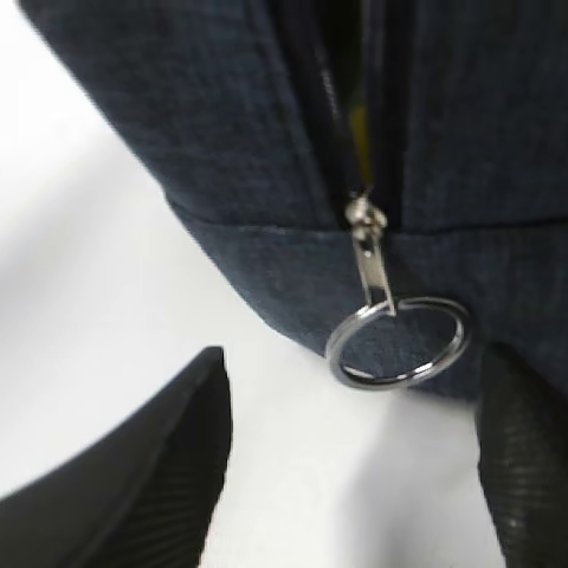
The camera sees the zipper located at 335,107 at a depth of 8.3cm.
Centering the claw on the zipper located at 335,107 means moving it 0.2cm to the left and 5.9cm up.
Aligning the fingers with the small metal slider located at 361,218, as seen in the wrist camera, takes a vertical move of 4.0cm up.
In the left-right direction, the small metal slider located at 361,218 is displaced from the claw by 0.2cm to the right.
